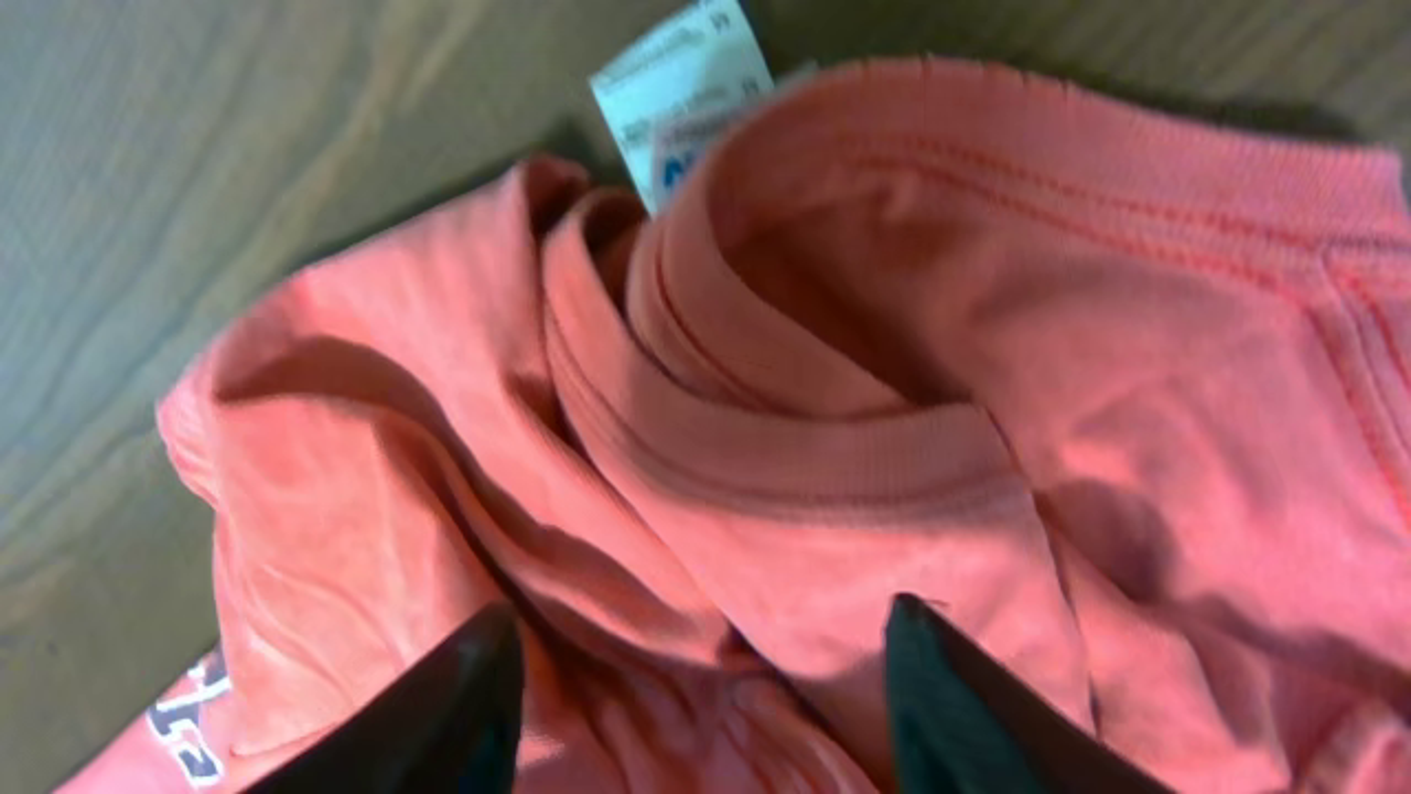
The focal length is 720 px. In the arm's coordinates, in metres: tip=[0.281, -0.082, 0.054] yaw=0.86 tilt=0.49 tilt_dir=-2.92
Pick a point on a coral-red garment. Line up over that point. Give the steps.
Coral-red garment: at (977, 365)
Spot straight below the gripper: (791, 549)
Offset right in the image ≈ 0.030 m
Offset up in the image ≈ 0.034 m
Image right, in the arm's axes = (cos(yaw), sin(yaw)) = (cos(0.86), sin(0.86)) = (0.652, 0.758)
Image up, in the arm's axes = (-sin(yaw), cos(yaw)) = (-0.758, 0.652)
Move = offset right * image right + offset up * image up = 0.030 * (0.652, 0.758) + 0.034 * (-0.758, 0.652) = (-0.006, 0.045) m
Goal = tip + move = (0.281, -0.082) + (-0.006, 0.045) = (0.275, -0.037) m
Length of the move = sqrt((-0.006)^2 + 0.045^2) = 0.045 m
Lined up to begin with (within 0.02 m)? 0.045 >= 0.02, so no
